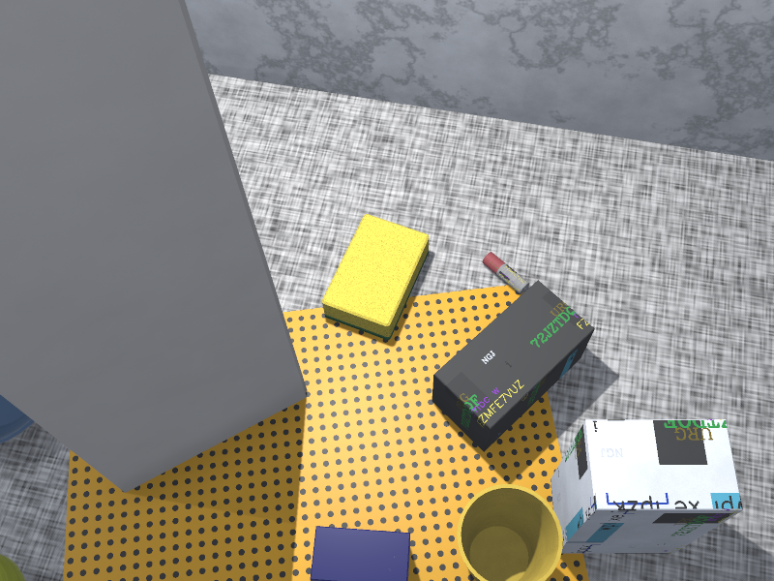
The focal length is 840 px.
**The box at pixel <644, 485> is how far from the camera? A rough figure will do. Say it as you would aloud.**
Five hundred sixty-seven millimetres.

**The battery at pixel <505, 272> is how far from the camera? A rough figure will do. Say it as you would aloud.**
Eight hundred sixteen millimetres.

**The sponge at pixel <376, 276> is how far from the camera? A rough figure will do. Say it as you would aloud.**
Seven hundred ninety-four millimetres.

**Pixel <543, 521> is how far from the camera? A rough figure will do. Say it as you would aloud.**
Six hundred fifty-five millimetres.

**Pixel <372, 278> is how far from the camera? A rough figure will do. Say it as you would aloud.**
Seven hundred ninety-three millimetres.

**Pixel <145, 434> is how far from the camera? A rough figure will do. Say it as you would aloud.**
Six hundred sixty-six millimetres.

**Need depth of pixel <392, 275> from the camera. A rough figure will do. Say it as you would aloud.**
Seven hundred ninety-four millimetres.

